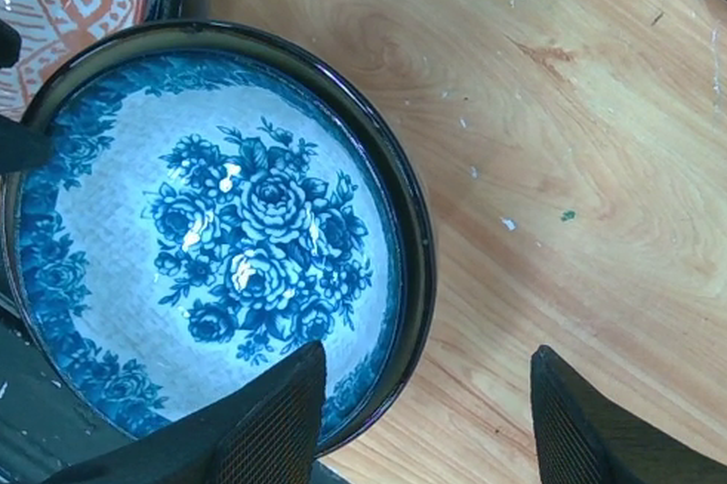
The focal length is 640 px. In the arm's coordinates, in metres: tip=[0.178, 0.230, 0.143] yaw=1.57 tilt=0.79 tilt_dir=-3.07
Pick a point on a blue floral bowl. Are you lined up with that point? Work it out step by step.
Blue floral bowl: at (215, 231)
Where the gripper would land if it went straight down: (436, 336)
Gap right in the picture ≈ -0.076 m
Gap up in the picture ≈ 0.028 m
Picture right, in the arm's axes = (cos(yaw), sin(yaw)) = (cos(1.57), sin(1.57)) = (0.001, 1.000)
Picture up, in the arm's axes = (-sin(yaw), cos(yaw)) = (-1.000, 0.001)
Move = gap right × picture right + gap up × picture up = -0.076 × (0.001, 1.000) + 0.028 × (-1.000, 0.001) = (-0.028, -0.076) m
New position = tip + move = (0.178, 0.230) + (-0.028, -0.076) = (0.150, 0.154) m
Distance to move = √((-0.028)² + (-0.076)²) = 0.081 m
Lined up (within 0.02 m)? 0.081 ≥ 0.02, so no
